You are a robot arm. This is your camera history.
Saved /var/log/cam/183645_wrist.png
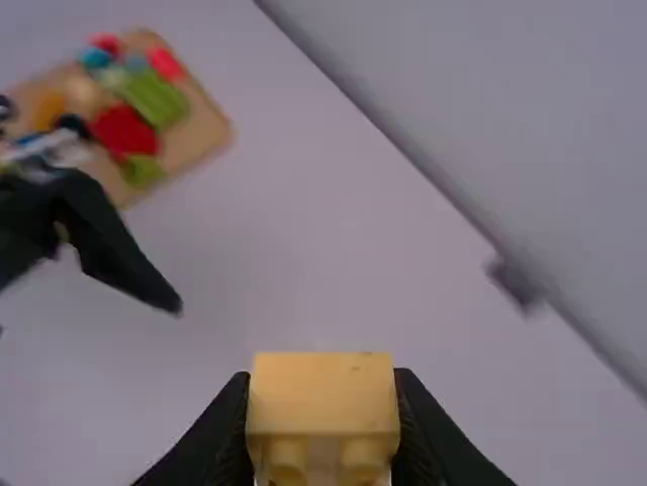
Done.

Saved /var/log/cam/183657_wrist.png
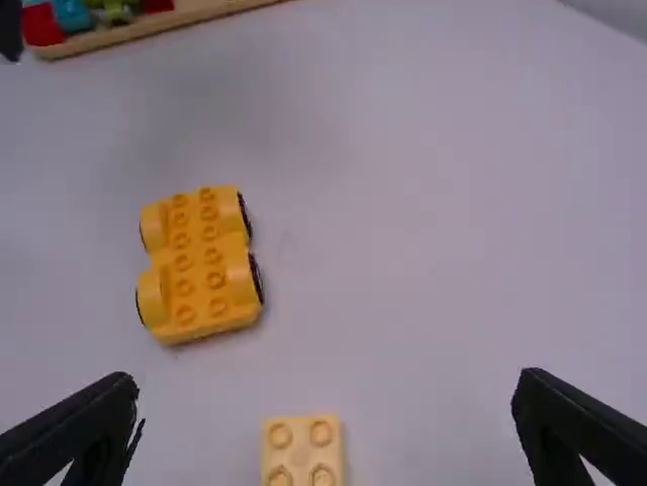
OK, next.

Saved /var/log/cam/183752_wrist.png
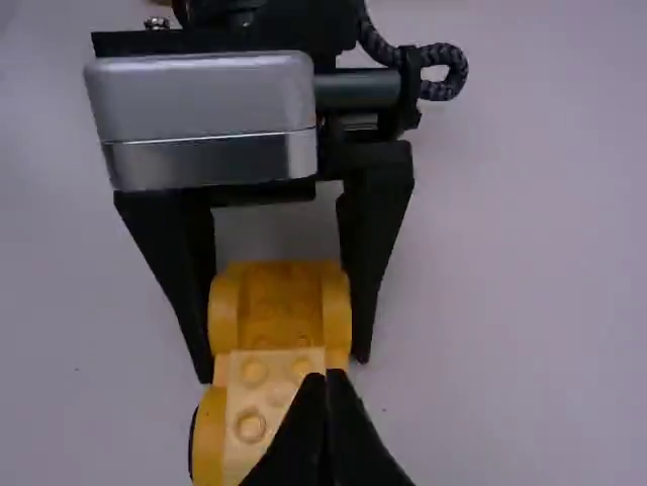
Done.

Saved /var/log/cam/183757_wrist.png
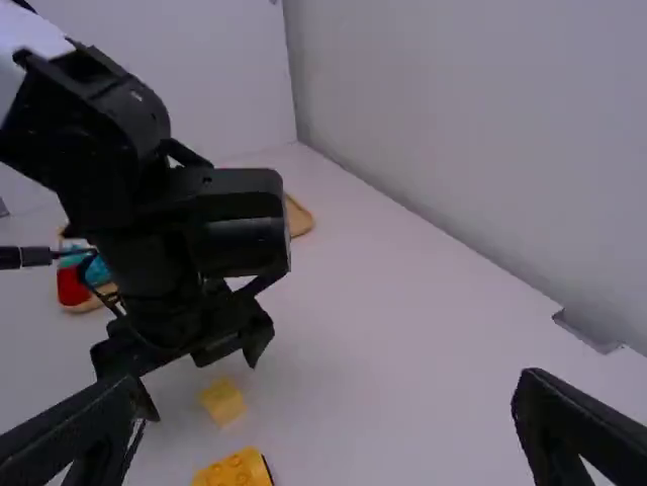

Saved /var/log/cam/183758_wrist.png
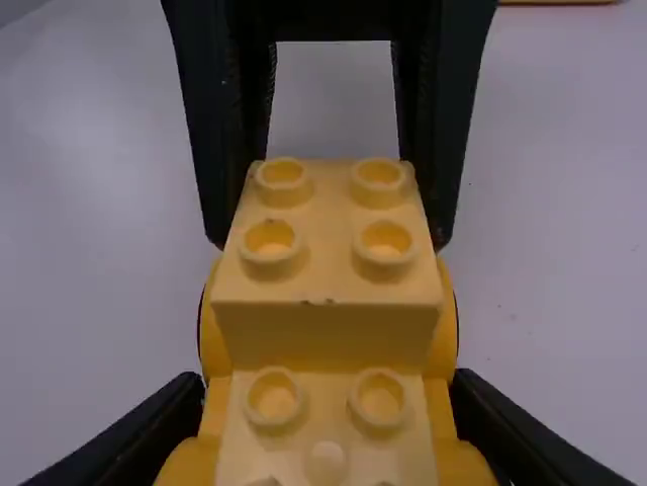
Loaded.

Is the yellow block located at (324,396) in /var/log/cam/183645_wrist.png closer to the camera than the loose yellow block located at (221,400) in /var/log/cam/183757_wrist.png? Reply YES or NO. YES
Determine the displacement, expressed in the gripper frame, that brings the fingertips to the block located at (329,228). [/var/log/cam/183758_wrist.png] 0 millimeters to the right, 46 millimeters up, 9 millimeters back
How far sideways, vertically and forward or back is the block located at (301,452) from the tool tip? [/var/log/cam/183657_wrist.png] 10 millimeters to the left, 65 millimeters down, 32 millimeters forward
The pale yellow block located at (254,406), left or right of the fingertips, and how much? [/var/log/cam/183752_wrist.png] 25 millimeters to the left
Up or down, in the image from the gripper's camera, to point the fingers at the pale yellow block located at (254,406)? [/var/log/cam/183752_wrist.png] down
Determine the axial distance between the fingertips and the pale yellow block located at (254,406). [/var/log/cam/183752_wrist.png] 26 millimeters
